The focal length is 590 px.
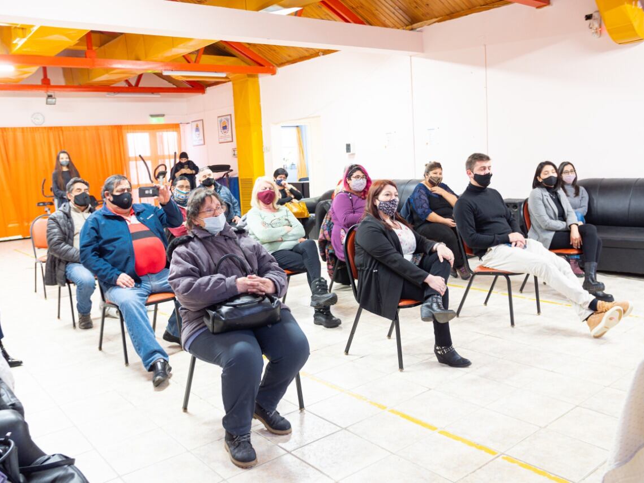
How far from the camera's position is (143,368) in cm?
385

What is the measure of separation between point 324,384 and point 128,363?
1419mm

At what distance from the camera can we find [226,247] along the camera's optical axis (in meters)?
2.98

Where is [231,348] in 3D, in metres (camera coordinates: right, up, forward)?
(-0.40, -0.47, 2.59)

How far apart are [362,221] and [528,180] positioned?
13.9 feet

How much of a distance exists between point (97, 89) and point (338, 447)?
35.4 ft

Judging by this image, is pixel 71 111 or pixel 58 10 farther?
pixel 71 111

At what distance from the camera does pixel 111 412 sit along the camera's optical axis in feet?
10.4

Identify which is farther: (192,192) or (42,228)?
(42,228)

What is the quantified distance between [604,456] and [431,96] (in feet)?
20.6

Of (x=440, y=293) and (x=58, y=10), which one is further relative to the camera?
(x=58, y=10)

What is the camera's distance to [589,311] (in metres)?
3.94

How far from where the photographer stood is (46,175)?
12.2m

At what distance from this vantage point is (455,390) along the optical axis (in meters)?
3.24

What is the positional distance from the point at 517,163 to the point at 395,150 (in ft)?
6.52

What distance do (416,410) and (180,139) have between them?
12179 millimetres

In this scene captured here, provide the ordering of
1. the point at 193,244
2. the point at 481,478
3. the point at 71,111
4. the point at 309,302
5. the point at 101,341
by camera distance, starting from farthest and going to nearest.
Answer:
the point at 71,111 > the point at 309,302 > the point at 101,341 > the point at 193,244 > the point at 481,478

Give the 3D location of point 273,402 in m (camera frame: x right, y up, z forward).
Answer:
(-0.23, -0.77, 2.81)

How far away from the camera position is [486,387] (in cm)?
326

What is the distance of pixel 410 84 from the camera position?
8.32m

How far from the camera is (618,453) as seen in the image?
179 centimetres

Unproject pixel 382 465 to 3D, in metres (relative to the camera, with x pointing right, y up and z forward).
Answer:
(0.26, -0.95, 2.51)

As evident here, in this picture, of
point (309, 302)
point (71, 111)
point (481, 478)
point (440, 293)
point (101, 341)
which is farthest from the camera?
point (71, 111)
